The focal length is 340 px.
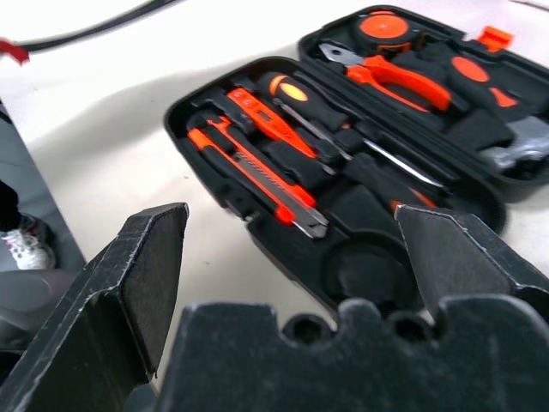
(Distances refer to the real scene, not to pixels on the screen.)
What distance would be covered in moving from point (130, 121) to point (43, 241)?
92.6 centimetres

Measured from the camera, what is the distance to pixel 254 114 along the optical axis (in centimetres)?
28.5

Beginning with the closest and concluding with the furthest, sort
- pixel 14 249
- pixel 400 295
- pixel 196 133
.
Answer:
pixel 400 295 → pixel 196 133 → pixel 14 249

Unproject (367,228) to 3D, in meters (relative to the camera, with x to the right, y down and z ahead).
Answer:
(0.061, 0.015, 0.215)

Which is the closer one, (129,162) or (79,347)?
(79,347)

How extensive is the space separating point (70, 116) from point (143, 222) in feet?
1.082

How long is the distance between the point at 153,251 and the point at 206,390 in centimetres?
3.8

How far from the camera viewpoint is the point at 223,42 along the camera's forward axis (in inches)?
15.51

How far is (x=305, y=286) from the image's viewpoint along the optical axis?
197 millimetres

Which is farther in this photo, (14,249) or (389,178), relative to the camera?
(14,249)

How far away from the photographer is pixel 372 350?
46mm

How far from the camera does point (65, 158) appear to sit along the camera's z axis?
0.306 metres

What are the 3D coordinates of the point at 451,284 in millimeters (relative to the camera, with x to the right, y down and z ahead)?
(40, 18, 76)

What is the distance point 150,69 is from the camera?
14.69 inches

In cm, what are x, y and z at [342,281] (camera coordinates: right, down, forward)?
(4.2, 4.5, 20.0)

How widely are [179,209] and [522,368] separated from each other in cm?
8.3

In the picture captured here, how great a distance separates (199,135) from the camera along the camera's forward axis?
0.274 meters

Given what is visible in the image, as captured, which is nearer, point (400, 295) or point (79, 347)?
point (79, 347)

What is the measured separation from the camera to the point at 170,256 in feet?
0.280

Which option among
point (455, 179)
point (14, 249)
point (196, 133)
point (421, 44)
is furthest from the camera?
point (14, 249)

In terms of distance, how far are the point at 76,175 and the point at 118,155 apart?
3.8 centimetres

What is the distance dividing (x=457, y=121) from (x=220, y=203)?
0.632 ft

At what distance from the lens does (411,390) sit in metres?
0.041
